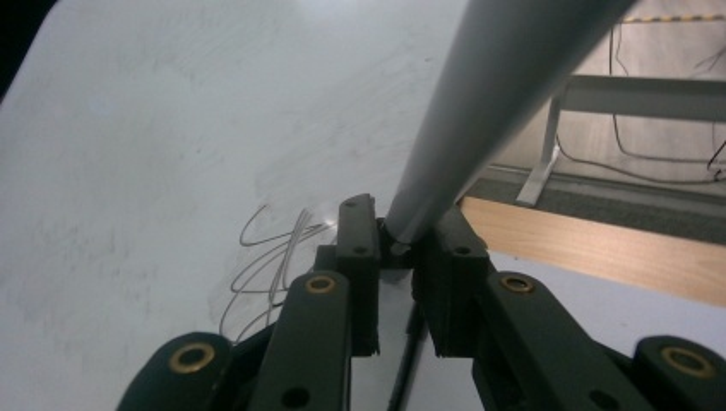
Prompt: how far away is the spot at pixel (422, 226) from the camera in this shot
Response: About 82 millimetres.

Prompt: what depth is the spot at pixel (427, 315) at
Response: About 87 millimetres.

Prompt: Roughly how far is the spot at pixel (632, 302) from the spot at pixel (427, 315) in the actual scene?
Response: About 241 millimetres.

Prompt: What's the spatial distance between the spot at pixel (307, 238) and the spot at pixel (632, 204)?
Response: About 1581 millimetres.

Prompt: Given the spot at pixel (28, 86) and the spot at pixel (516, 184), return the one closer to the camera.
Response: The spot at pixel (28, 86).

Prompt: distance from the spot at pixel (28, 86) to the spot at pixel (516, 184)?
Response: About 1545 millimetres.

